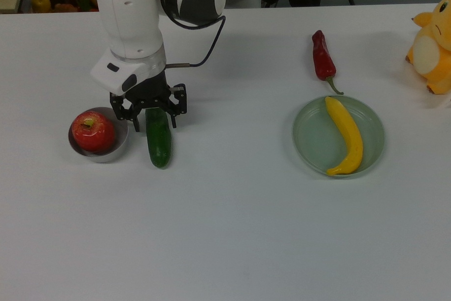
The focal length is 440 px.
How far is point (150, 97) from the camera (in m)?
0.799
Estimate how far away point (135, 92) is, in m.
0.786
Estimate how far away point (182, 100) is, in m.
0.858
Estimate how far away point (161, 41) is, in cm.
73.4
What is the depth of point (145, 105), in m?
0.852
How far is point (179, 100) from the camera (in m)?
0.855
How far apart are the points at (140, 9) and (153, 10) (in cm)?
2.8
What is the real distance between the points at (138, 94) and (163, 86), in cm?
4.8
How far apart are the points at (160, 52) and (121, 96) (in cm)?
14.8
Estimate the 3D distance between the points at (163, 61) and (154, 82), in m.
0.043
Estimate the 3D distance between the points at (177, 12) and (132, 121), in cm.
26.1
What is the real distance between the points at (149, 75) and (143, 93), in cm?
4.9
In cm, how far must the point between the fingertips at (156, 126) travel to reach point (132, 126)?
4.7
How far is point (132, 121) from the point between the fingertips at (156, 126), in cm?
5.3
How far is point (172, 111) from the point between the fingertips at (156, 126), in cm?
6.7
